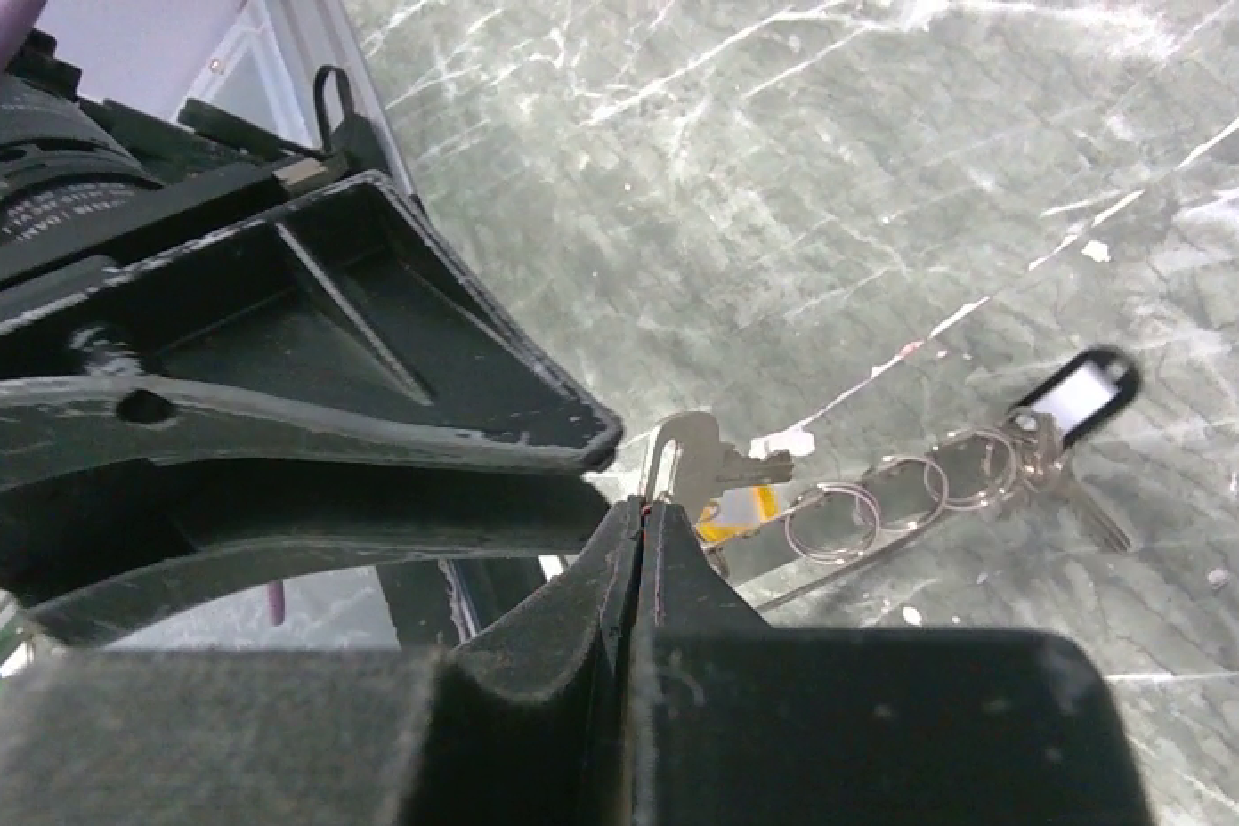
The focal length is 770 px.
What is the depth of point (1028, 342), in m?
0.269
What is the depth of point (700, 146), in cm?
35.3
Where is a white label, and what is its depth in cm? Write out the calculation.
Location: (1079, 392)
Edge pixels: (1054, 415), (1105, 376)
Span in pixels = sqrt((1105 - 1054)^2 + (415 - 376)^2) = 64 px
True span ≈ 2.0 cm
Depth = focal length * true span / span in pixels = 770 * 2.0 / 64 = 24.1 cm
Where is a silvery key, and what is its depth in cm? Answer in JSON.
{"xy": [691, 460], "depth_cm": 15.4}
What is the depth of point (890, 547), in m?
0.286
